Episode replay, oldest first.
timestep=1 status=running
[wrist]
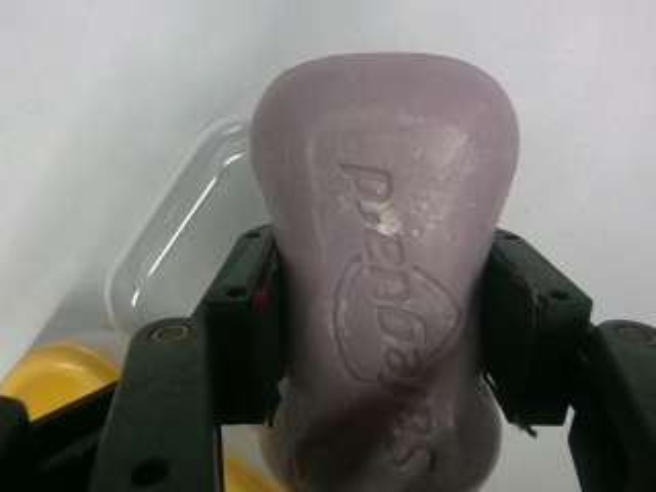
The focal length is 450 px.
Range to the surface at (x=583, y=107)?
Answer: 15.6 cm
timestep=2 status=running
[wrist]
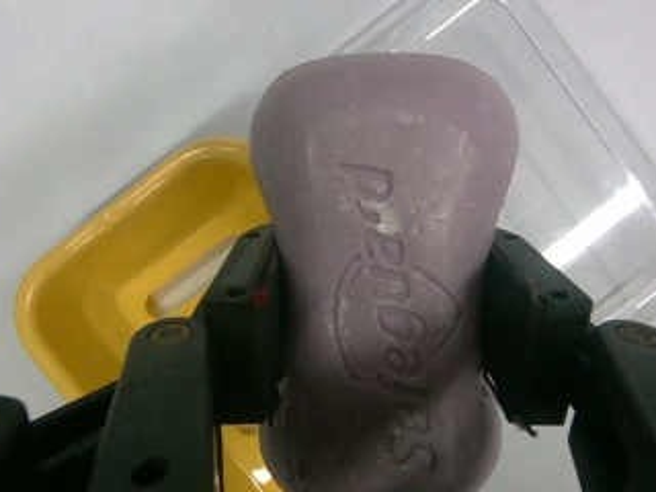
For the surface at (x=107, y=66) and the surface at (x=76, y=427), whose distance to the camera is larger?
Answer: the surface at (x=107, y=66)
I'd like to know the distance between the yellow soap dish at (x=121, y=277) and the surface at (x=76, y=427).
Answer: 10.0 cm
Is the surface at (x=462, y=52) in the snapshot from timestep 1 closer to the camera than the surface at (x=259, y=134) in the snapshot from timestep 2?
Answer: no
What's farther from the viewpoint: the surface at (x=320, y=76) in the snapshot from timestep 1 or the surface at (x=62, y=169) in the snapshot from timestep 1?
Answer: the surface at (x=62, y=169) in the snapshot from timestep 1
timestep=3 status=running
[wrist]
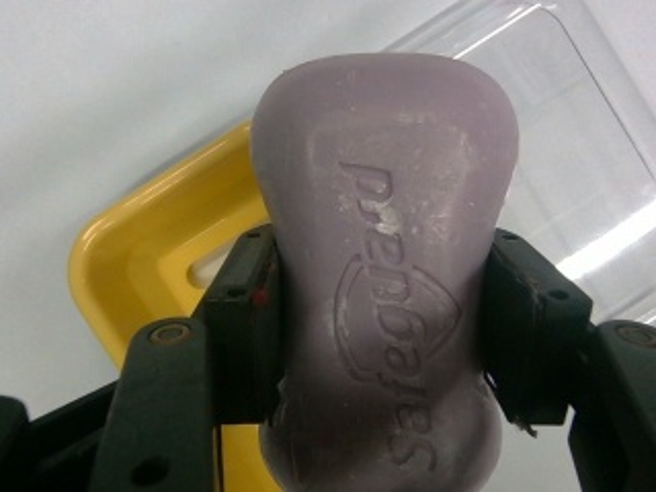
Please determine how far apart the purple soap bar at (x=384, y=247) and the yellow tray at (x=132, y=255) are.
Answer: 10.8 cm
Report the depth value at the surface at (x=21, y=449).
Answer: 5.7 cm
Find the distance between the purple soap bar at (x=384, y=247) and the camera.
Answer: 7.9 cm
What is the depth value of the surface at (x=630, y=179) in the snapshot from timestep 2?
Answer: 15.9 cm
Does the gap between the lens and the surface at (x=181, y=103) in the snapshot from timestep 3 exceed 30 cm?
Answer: no
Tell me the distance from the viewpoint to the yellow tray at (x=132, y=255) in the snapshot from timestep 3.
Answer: 15.4 cm
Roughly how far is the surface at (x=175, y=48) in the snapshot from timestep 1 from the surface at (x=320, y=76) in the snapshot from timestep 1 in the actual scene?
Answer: 11.3 cm
